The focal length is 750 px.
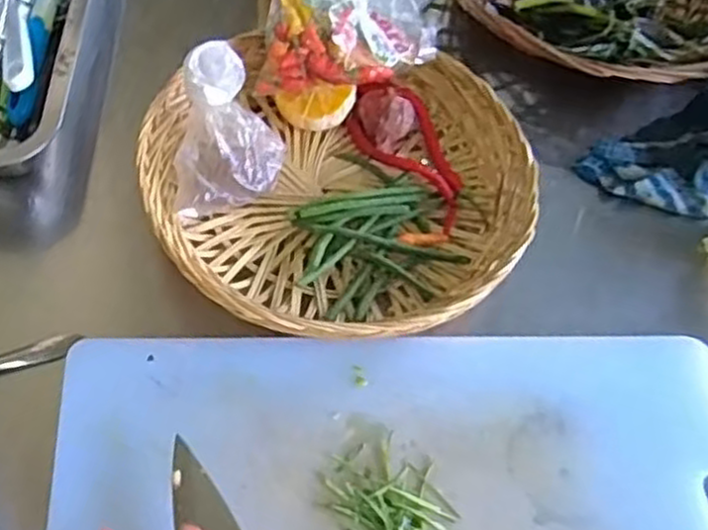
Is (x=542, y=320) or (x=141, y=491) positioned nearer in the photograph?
(x=141, y=491)

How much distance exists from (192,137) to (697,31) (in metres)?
0.373

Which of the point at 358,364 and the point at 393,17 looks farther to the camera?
the point at 393,17

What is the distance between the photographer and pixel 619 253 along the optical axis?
1.629 ft

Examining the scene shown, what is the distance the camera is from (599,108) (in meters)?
0.592

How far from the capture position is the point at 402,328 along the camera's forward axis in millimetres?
407

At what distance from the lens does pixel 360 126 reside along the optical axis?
1.646ft

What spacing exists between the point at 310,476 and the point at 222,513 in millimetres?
55

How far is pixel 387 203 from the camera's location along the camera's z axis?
46.1cm

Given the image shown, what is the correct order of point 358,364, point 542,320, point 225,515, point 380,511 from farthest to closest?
point 542,320 → point 358,364 → point 380,511 → point 225,515

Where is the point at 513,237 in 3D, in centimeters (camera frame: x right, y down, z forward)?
(8.6, -1.6, 45.3)

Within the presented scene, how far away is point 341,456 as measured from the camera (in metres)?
0.394

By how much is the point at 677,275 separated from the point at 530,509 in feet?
0.602

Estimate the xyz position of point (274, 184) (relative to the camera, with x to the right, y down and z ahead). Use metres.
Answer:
(-0.052, -0.051, 0.475)

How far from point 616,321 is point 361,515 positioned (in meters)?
0.197

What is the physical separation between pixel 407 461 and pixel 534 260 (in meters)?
0.154

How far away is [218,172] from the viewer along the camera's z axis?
430 millimetres

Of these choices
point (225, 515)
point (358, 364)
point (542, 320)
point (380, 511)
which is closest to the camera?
point (225, 515)

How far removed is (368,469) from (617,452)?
127 mm

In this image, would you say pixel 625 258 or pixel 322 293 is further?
pixel 625 258

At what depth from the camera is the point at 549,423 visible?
1.392 feet

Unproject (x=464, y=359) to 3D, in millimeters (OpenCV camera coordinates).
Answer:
(56, 51, 433)

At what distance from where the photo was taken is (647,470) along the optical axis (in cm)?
41.9
